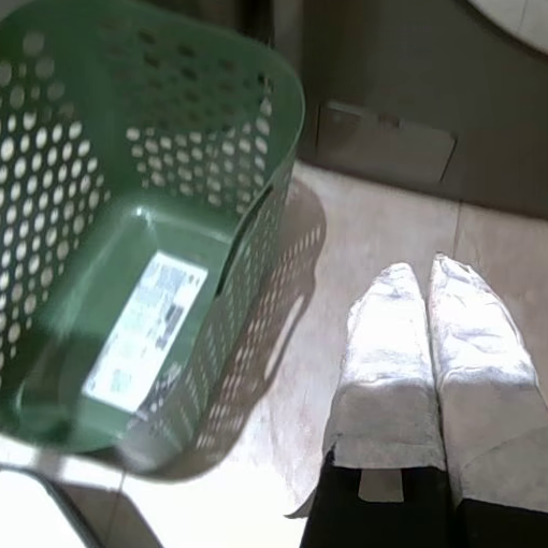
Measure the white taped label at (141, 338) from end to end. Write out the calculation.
Physical size ≈ 19.3 cm
Endpoints: (109, 403), (180, 260)
Size in pixels = √((180 − 109)² + (403 − 260)²) = 160 px
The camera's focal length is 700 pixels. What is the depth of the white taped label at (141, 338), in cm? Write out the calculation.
Depth = focal length × physical size / size in pixels = 700 × 19.3 / 160 = 84.4 cm
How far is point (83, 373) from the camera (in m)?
0.810
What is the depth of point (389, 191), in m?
0.945
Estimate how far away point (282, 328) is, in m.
0.859
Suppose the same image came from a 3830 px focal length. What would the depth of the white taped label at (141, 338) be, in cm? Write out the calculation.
Depth = focal length × physical size / size in pixels = 3830 × 19.3 / 160 = 462.0 cm
